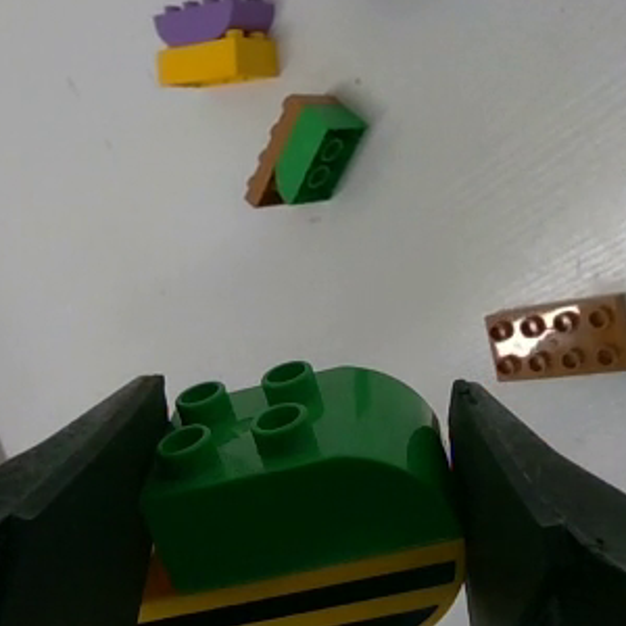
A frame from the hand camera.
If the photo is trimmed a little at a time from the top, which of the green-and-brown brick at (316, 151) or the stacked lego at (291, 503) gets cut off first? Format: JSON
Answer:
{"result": "the green-and-brown brick"}
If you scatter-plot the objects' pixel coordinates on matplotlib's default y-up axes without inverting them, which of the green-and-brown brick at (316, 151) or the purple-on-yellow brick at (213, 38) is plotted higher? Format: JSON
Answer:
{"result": "the green-and-brown brick"}
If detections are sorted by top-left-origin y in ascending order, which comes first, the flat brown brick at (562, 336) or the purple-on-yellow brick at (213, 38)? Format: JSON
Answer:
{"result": "the purple-on-yellow brick"}
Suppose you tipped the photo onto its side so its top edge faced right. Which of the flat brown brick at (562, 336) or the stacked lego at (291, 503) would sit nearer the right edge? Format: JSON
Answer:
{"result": "the flat brown brick"}
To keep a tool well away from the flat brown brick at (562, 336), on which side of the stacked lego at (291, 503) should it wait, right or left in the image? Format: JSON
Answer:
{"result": "left"}
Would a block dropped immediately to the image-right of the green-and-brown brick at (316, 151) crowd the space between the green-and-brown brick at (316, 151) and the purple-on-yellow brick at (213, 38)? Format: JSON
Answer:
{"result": "no"}
